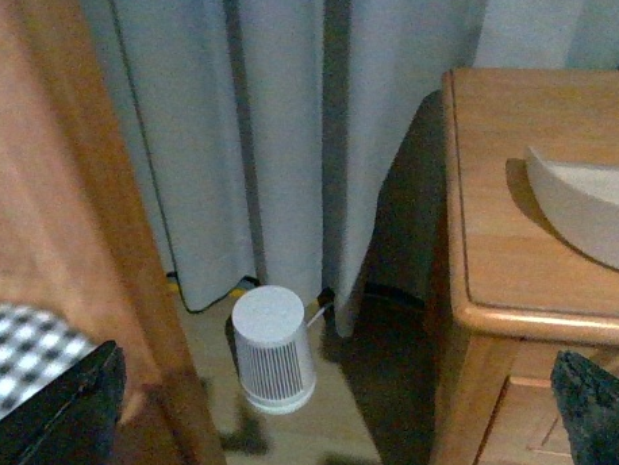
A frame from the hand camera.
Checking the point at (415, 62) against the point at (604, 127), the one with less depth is the point at (604, 127).
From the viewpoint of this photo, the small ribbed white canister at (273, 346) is 30.9 inches away.
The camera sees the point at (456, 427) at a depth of 20.0 inches.
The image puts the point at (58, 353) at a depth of 15.1 inches.
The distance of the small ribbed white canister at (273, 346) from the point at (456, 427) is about 13.3 inches.
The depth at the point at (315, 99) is 28.8 inches.
